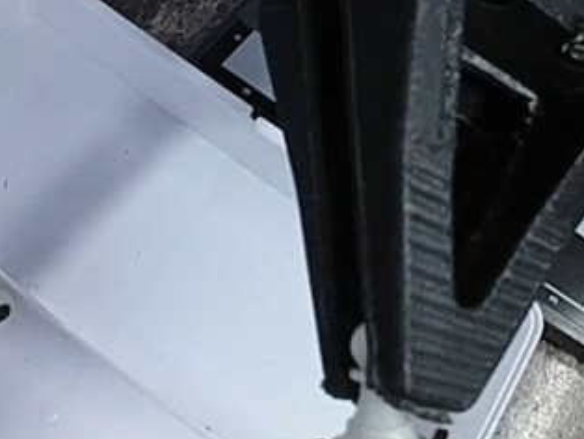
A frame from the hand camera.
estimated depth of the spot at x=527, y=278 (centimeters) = 9
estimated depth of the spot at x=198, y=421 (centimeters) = 23
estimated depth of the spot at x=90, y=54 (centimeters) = 27
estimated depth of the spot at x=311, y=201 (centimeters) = 10
